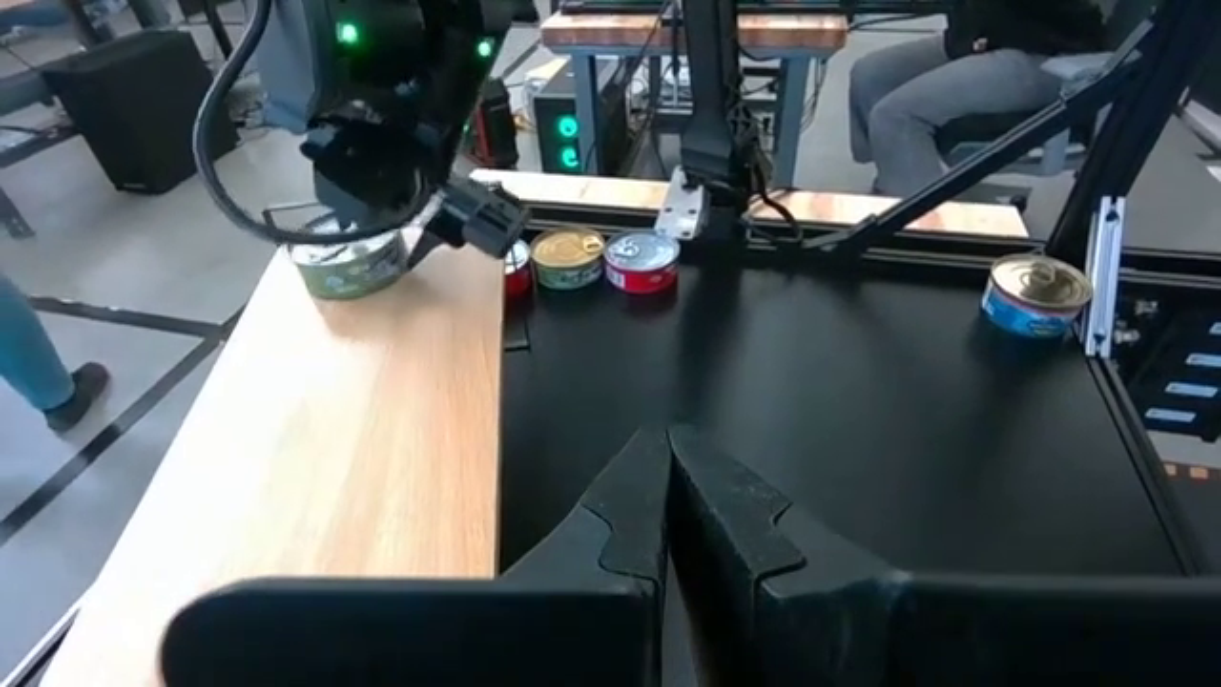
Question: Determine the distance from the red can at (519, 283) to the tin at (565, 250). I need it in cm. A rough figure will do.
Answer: approximately 7 centimeters

